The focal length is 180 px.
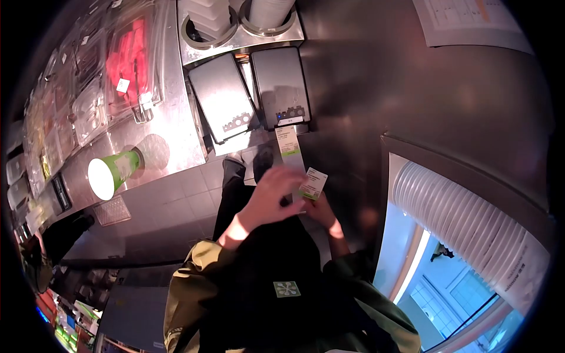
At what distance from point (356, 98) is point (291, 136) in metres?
0.213

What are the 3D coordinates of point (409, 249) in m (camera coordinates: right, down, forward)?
(0.282, 0.164, 0.316)

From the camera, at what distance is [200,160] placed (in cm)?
39.7

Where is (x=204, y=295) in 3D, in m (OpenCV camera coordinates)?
(-0.131, 0.190, 0.226)

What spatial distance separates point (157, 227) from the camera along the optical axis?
1.200 metres

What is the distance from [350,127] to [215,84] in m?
0.369

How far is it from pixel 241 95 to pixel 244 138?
0.744 feet

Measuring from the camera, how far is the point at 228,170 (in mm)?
954

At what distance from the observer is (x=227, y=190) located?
77.8cm

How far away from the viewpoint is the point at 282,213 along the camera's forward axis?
0.324 meters

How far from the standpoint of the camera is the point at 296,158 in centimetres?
42.3

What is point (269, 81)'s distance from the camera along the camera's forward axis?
1.150 feet

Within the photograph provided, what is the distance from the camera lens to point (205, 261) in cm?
29.7

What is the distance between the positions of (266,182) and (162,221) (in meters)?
1.355

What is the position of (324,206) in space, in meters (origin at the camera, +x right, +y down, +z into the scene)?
(0.087, 0.063, 0.391)

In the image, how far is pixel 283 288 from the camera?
0.743ft

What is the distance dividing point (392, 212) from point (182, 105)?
472mm
